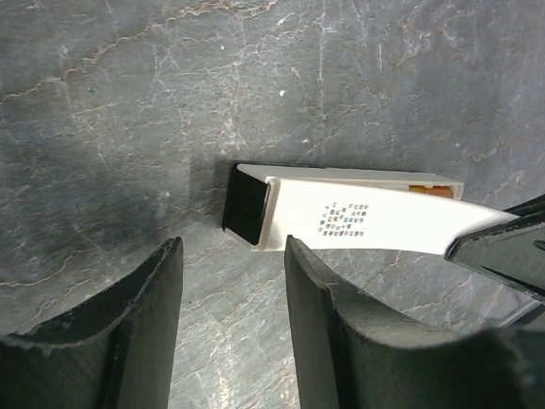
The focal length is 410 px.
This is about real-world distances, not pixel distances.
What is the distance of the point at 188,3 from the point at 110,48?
0.03 meters

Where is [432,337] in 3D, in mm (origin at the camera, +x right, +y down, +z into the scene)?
(24, 20, 64)

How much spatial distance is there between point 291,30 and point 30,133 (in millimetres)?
105

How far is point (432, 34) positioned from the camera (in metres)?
0.23

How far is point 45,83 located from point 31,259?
0.176 ft

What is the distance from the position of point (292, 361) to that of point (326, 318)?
153mm

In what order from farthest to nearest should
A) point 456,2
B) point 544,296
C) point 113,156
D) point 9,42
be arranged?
point 456,2, point 544,296, point 113,156, point 9,42

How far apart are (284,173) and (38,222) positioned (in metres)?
0.09

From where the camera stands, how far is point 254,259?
18.4 centimetres

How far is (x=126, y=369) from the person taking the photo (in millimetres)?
69

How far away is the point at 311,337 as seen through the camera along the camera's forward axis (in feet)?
0.32

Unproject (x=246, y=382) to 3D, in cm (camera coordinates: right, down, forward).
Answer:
(-1.3, 8.9, 20.3)

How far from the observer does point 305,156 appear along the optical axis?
0.615 ft

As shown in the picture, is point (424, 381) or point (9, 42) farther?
point (9, 42)

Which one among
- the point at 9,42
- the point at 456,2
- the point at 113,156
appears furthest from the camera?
the point at 456,2

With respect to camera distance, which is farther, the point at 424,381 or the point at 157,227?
the point at 157,227

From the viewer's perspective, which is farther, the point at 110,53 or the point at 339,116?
the point at 339,116

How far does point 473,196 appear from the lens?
317 millimetres

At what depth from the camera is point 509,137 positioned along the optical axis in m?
0.33

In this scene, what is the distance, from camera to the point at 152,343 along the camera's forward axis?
90 millimetres

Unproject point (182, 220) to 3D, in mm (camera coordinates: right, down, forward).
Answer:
(-35, 6, 154)

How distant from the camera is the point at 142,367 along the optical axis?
8.1 centimetres

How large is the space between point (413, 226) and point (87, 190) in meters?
0.14
